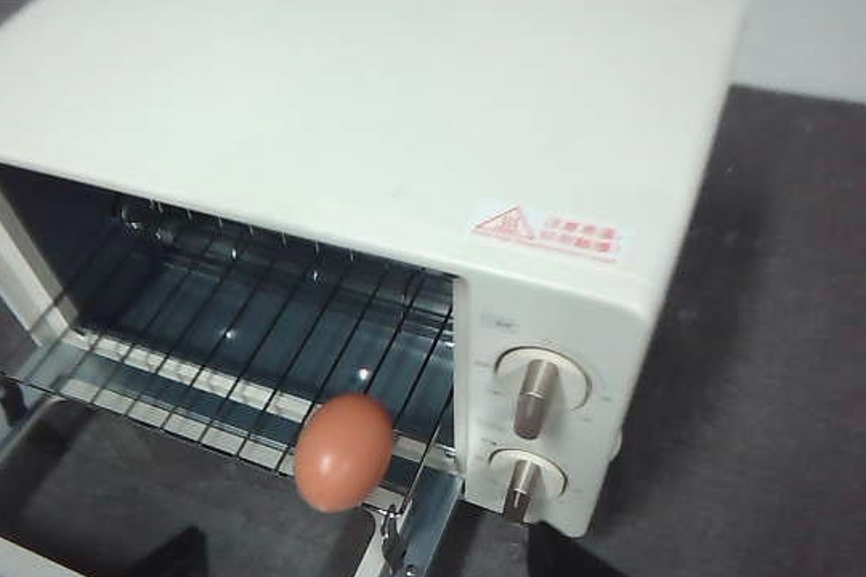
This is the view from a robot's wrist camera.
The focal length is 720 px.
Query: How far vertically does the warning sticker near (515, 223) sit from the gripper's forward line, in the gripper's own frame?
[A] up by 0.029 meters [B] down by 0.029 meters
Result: A
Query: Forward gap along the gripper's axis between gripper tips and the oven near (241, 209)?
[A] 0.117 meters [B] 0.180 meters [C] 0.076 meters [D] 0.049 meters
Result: B
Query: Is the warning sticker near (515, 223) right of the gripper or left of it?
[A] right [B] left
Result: A
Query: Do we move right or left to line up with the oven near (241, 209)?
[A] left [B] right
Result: A
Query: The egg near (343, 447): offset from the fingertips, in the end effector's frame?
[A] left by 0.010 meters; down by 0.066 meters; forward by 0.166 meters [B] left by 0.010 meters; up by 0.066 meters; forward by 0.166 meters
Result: A
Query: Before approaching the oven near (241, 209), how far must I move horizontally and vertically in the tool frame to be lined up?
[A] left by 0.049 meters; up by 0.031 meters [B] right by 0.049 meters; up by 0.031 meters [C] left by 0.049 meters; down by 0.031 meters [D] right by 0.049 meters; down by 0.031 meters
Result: A
